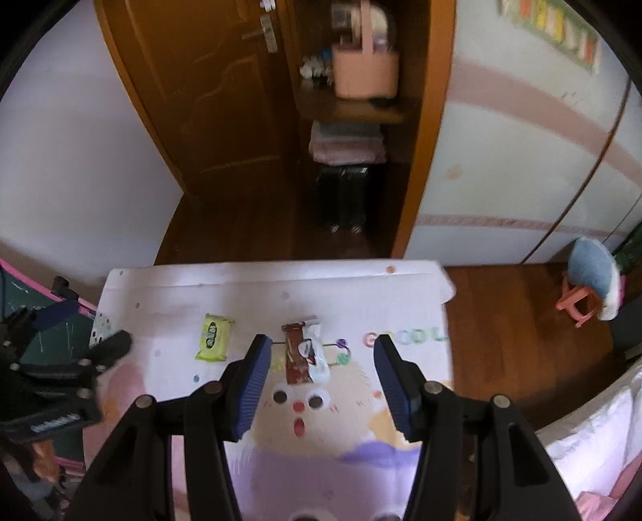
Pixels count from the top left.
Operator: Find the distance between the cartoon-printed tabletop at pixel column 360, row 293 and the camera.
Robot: 331 mm
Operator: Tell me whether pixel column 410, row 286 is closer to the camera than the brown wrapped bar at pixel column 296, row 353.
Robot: no
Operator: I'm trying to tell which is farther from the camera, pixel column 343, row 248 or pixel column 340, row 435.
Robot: pixel column 343, row 248
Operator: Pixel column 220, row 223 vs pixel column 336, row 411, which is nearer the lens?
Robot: pixel column 336, row 411
